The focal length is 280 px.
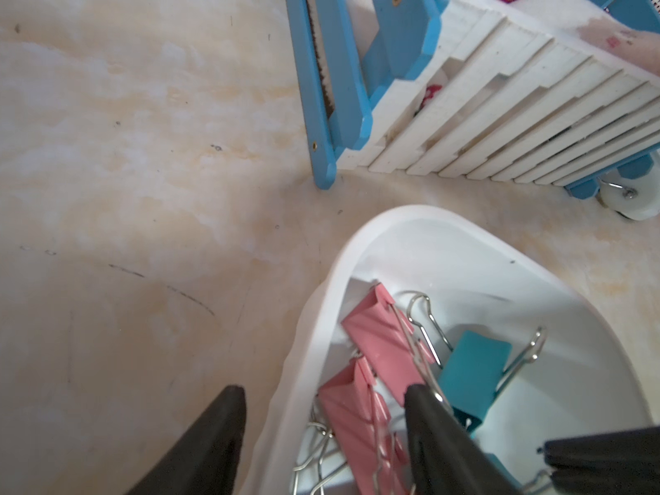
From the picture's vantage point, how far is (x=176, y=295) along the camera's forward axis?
12.1 centimetres

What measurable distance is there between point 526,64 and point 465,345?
13.3cm

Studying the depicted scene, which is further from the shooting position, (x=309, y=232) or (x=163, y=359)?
(x=309, y=232)

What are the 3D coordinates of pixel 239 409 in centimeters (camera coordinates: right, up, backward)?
(-3.0, -5.0, -9.1)

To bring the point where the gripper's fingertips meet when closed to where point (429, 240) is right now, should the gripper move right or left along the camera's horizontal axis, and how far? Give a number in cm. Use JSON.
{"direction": "right", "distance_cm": 4.6}

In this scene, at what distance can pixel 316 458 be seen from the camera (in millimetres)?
124

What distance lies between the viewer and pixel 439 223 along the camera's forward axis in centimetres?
11.0

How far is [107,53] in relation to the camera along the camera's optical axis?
0.451ft

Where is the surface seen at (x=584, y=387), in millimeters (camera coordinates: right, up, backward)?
(131, -68, -148)

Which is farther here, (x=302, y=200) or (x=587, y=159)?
(x=587, y=159)

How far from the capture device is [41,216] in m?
0.108

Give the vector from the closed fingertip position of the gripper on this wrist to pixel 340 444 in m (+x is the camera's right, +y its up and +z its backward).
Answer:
(0.007, -0.031, -0.027)

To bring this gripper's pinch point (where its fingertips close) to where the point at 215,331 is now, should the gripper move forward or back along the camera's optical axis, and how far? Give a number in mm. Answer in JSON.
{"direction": "forward", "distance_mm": 28}

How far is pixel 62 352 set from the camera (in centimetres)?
10.0

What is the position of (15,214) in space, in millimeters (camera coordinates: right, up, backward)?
(-125, 12, -105)

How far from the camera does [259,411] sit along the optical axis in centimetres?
12.2

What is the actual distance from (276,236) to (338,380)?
0.074m

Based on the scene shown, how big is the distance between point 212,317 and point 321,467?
0.261ft

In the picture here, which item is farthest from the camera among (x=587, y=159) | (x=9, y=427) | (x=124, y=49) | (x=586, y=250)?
(x=586, y=250)

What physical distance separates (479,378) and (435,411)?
0.079m

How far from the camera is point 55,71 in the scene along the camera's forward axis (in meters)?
0.125

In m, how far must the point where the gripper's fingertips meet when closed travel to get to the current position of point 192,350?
0.061

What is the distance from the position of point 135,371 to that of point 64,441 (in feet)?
0.088

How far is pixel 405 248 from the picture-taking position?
0.130 meters

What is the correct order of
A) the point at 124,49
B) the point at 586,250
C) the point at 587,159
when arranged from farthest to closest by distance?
the point at 586,250 → the point at 587,159 → the point at 124,49

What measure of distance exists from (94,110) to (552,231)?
34.9cm

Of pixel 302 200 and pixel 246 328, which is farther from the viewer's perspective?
pixel 302 200
